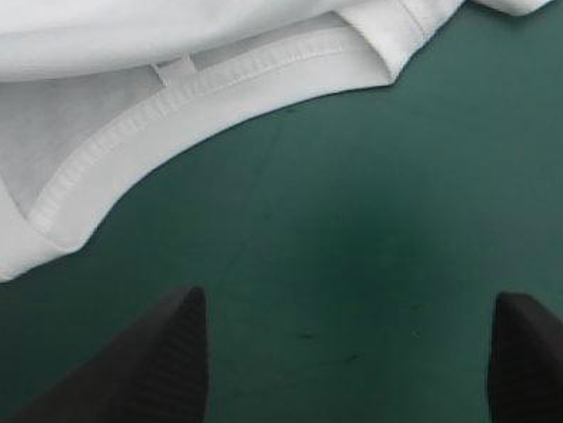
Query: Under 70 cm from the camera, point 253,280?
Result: yes
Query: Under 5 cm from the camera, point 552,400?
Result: no
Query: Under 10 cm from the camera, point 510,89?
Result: no
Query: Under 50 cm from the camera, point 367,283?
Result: yes
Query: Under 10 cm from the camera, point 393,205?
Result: no
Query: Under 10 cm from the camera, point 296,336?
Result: no
